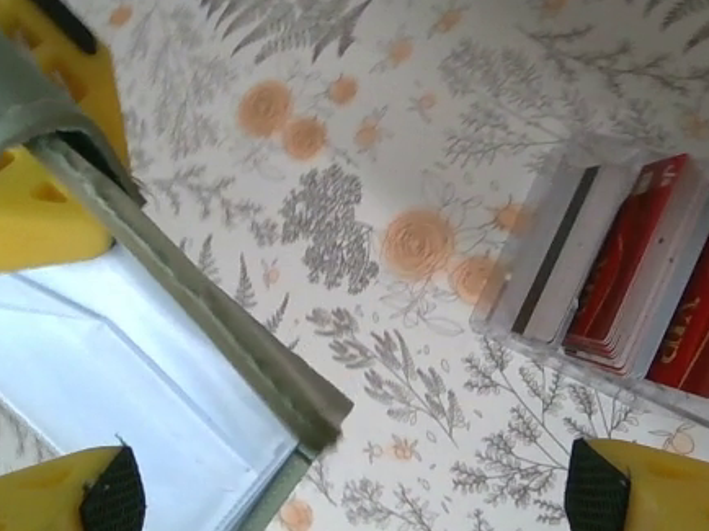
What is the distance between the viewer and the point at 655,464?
0.270ft

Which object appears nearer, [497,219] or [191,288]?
[191,288]

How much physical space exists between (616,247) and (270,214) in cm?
21.0

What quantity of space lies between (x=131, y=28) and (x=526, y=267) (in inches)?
14.56

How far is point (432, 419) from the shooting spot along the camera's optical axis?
13.27 inches

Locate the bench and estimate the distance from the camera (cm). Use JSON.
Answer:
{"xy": [474, 2], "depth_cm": 38.5}

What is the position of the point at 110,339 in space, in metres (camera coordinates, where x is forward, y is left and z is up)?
(0.142, 0.054, -0.016)

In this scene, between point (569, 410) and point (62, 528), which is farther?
point (569, 410)

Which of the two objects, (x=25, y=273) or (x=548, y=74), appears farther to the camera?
(x=548, y=74)

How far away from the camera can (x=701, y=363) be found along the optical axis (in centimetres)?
23.9

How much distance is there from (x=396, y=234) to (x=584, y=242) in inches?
4.61

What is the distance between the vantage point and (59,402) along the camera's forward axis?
0.484 ft

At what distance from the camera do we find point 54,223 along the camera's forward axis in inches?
4.94

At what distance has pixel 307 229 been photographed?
0.390 metres

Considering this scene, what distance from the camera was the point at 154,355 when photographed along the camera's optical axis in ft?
0.463

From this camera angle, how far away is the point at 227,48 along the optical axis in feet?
1.475

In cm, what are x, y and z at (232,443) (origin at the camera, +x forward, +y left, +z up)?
(13.9, 2.6, -3.8)

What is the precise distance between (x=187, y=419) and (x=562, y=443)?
0.739 ft
